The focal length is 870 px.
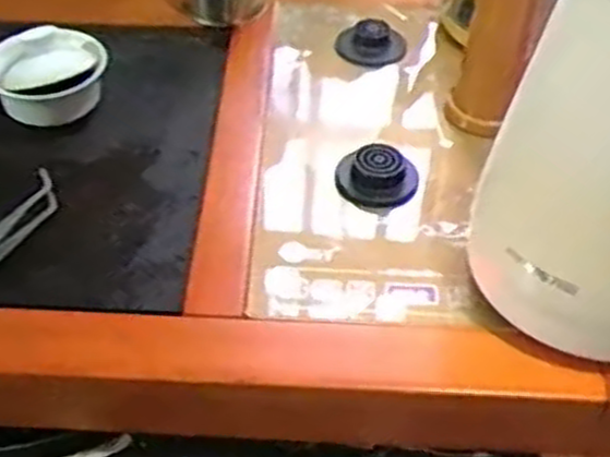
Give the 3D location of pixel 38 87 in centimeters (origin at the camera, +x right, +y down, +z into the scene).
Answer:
(-19.9, -10.5, 64.2)

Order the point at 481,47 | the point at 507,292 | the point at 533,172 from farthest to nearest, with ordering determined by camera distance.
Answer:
1. the point at 481,47
2. the point at 507,292
3. the point at 533,172

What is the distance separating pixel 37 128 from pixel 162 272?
0.617 feet

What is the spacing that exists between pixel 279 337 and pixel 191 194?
0.517ft

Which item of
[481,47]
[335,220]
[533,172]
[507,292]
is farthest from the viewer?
[335,220]

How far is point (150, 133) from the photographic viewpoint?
2.217 ft

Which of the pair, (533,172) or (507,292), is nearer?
(533,172)

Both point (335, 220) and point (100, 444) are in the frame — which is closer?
point (100, 444)

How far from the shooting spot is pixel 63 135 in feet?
2.184

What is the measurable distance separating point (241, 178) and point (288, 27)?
25.4 cm

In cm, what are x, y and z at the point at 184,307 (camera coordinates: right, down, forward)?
(-7.3, 4.8, 52.2)

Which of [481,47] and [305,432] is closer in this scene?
[305,432]

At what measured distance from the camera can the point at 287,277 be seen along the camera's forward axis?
542mm

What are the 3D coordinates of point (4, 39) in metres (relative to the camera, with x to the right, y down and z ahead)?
(-0.241, -0.152, 0.691)

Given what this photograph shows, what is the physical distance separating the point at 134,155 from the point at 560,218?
1.067 ft

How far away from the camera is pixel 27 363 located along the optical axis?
488mm

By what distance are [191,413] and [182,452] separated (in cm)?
3.9

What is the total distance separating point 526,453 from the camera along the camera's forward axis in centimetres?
52.5

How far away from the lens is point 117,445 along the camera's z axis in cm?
54.1

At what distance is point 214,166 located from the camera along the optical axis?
0.621 m

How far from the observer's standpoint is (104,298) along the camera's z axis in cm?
54.4

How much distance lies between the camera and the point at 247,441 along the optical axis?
1.753 ft

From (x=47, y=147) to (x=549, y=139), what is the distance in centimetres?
38.0
